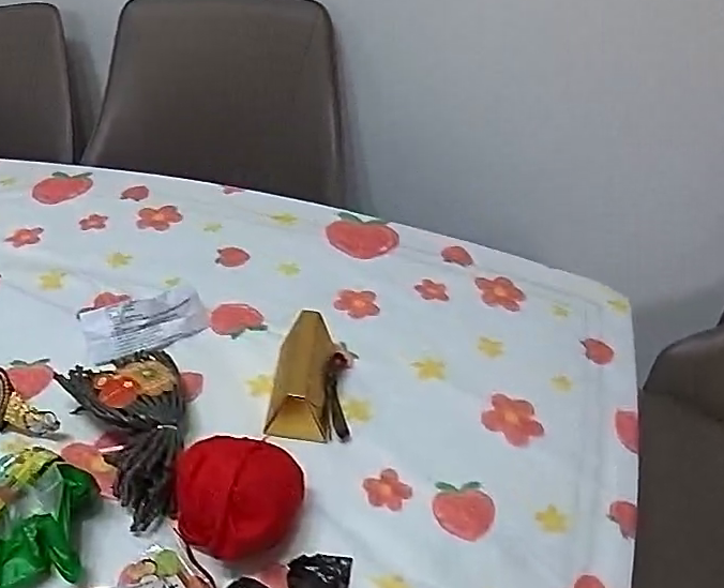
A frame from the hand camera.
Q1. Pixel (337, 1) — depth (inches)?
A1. Looks like 43.2 in.

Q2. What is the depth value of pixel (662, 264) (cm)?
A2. 122.6 cm.

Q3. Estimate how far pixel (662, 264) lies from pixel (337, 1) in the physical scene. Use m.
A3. ~0.768 m

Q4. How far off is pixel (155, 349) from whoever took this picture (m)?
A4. Close to 0.549 m.

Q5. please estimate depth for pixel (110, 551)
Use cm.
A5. Approximately 39.4 cm.

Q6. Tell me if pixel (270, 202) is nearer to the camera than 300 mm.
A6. No

